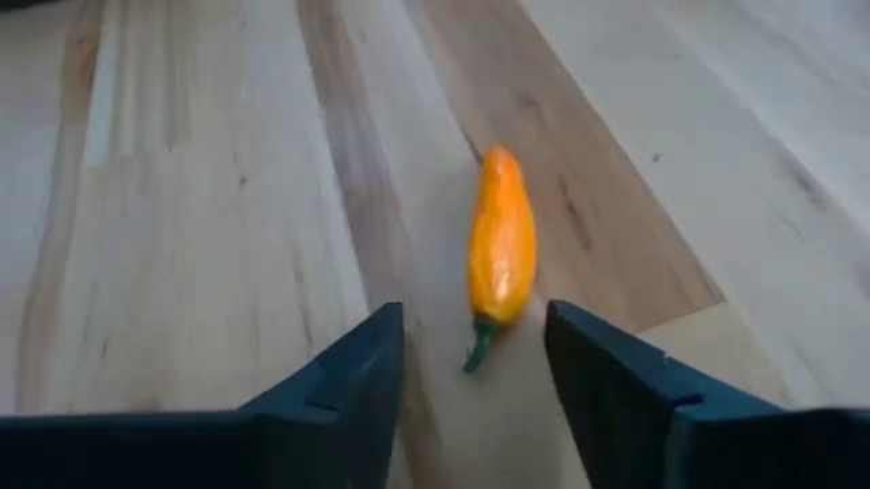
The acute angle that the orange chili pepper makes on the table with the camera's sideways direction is 84°.
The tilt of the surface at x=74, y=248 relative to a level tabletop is 0°.
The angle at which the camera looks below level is 60°.
